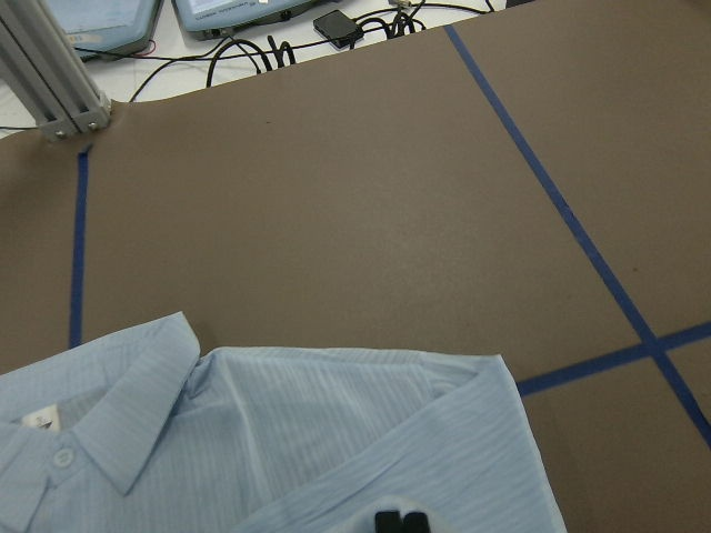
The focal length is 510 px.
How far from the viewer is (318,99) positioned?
20.51 inches

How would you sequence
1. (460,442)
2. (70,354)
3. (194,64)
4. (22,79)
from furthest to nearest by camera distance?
(194,64), (22,79), (70,354), (460,442)

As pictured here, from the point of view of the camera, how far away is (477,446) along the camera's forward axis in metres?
0.315

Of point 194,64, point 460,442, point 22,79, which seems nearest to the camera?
point 460,442

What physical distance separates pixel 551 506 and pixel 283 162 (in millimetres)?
348

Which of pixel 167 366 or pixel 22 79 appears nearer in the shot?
pixel 167 366

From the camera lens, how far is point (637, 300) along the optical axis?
36.5 centimetres

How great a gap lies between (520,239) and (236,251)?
0.756ft

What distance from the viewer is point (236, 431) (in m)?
0.341

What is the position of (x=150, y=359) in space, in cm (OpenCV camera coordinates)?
(-15.1, 6.9, 37.6)

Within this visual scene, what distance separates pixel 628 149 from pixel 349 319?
0.284m

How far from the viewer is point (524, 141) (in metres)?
0.460

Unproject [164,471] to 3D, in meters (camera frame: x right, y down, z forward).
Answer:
(-0.124, 0.133, 0.331)

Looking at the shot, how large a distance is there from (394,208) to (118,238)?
24.2 cm

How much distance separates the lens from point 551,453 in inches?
12.43

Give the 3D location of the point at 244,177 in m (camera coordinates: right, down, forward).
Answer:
(-0.103, -0.081, 0.472)

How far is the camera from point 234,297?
403 millimetres

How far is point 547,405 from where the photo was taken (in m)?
0.332

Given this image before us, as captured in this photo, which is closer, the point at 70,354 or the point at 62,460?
the point at 62,460

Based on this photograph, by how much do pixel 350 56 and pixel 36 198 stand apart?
345mm

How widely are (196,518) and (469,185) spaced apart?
32.1cm

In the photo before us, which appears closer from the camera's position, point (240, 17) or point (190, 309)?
point (190, 309)

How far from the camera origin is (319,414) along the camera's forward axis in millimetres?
341
